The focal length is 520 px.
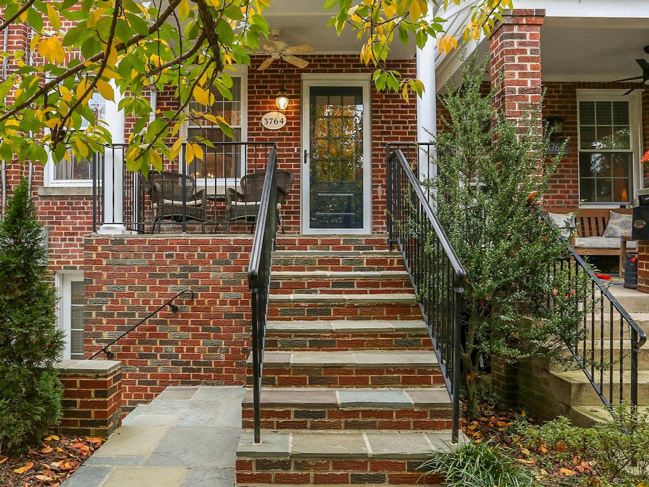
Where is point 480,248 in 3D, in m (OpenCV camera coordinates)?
(1.23, 0.04, 4.16)

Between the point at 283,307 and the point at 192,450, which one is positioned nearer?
the point at 192,450

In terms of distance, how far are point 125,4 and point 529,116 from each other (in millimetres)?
3818

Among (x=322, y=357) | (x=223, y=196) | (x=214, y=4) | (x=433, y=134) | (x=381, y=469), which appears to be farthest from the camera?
(x=223, y=196)

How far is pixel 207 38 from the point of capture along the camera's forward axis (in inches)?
91.0

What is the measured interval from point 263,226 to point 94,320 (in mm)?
2514

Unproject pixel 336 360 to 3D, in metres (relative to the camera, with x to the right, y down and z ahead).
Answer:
(0.08, 0.86, 3.88)

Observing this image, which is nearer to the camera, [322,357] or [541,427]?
[541,427]

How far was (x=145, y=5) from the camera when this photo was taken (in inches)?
228

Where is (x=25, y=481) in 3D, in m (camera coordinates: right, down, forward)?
(-1.80, 1.43, 3.13)

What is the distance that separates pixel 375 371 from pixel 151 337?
106 inches

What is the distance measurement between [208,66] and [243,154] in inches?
195

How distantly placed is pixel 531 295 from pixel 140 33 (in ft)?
11.7

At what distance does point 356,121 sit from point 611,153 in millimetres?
4032

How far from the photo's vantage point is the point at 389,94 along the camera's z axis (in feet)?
25.1

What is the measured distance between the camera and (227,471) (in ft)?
10.8

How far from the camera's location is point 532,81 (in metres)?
5.02

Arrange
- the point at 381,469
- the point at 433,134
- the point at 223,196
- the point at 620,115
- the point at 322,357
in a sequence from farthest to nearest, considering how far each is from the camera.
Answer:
1. the point at 620,115
2. the point at 223,196
3. the point at 433,134
4. the point at 322,357
5. the point at 381,469

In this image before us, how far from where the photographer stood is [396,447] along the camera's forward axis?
320cm

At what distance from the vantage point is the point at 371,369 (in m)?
3.83

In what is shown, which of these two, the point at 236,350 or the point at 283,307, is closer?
the point at 283,307

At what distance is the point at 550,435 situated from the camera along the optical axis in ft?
9.51

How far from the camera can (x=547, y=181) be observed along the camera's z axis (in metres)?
4.37
